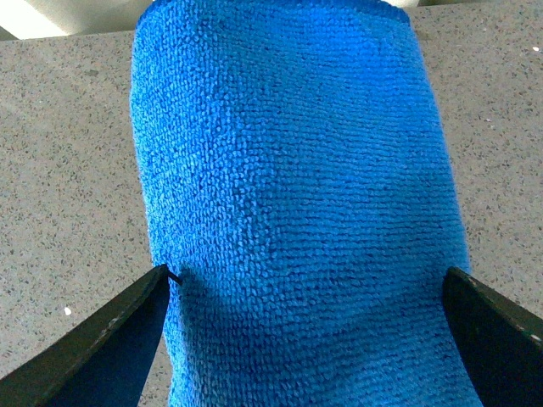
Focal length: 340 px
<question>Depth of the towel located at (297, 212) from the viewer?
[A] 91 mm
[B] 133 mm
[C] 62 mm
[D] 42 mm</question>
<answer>[A]</answer>
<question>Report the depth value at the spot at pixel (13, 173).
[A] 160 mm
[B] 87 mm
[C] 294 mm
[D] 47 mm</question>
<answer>[C]</answer>
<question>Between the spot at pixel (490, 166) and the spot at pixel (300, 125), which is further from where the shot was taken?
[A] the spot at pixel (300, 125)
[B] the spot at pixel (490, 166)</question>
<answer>[B]</answer>
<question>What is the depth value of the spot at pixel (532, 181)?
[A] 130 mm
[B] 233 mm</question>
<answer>[B]</answer>
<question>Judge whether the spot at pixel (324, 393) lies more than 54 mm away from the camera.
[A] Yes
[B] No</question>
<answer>[A]</answer>
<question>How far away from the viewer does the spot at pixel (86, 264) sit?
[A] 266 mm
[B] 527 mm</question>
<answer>[A]</answer>
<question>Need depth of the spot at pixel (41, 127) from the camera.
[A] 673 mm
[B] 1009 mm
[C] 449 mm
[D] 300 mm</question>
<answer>[D]</answer>
